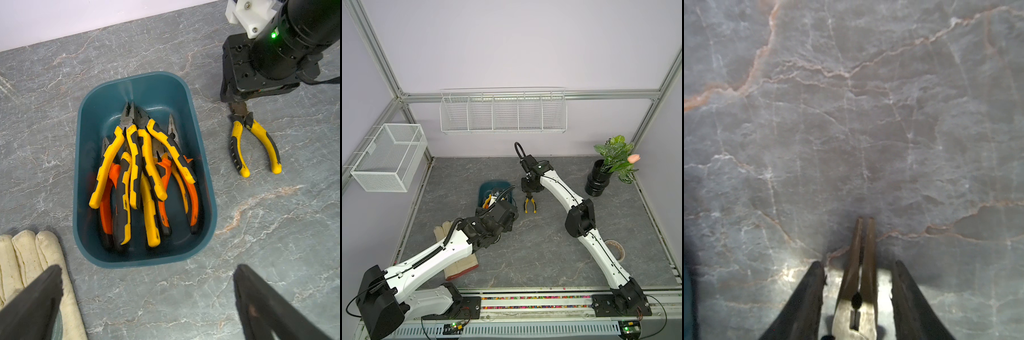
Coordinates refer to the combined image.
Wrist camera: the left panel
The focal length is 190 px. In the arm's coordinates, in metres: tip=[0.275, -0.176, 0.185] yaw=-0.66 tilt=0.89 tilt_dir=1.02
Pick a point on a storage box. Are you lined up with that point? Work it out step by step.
Storage box: at (202, 165)
Spot straight below the gripper: (158, 266)
Offset right in the image ≈ 0.056 m
Offset up in the image ≈ 0.101 m
Image right, in the arm's axes = (cos(yaw), sin(yaw)) = (cos(-0.66), sin(-0.66)) = (0.790, -0.613)
Image up, in the arm's axes = (-sin(yaw), cos(yaw)) = (0.613, 0.790)
Move = offset right * image right + offset up * image up = 0.056 * (0.790, -0.613) + 0.101 * (0.613, 0.790) = (0.106, 0.045) m
Target = tip + move = (0.275, -0.176) + (0.106, 0.045) = (0.381, -0.131) m
Distance to move = sqrt(0.106^2 + 0.045^2) = 0.115 m
Lined up (within 0.02 m)? 0.115 >= 0.02, so no
